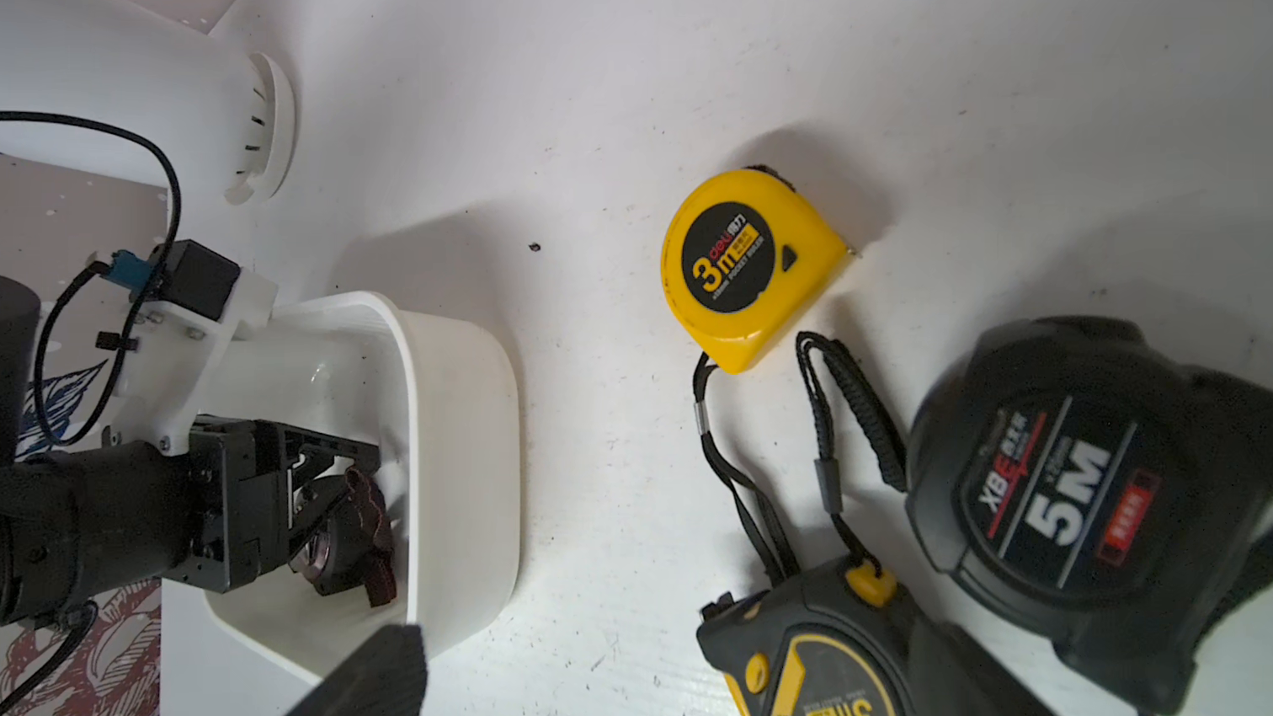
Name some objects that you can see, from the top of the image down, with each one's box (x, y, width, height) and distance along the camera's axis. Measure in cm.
- yellow tape measure: [662, 166, 188, 208]; 18.9 cm
- white plastic bin: [201, 291, 319, 392]; 23.3 cm

